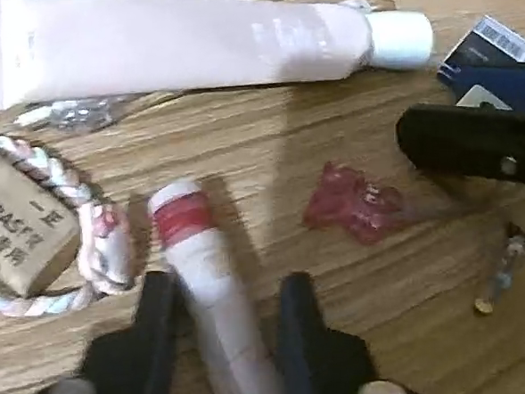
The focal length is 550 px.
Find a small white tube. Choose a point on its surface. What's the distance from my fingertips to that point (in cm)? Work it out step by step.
Where the fingertips would meet: at (229, 298), depth ≈ 13.1 cm
Small white tube: at (247, 383), depth ≈ 10.7 cm
Ahead = object depth - fingertip depth = 10.7 - 13.1 = -2.4 cm
Right of the fingertips ≈ 0.4 cm
Down from the fingertips ≈ 1.3 cm
Total distance = √(ahead² + right² + down²) = √((-2.4)² + 0.4² + 1.3²) = 2.8 cm
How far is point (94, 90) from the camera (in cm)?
15.0
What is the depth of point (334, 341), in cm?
9.4
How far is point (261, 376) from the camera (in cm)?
10.8
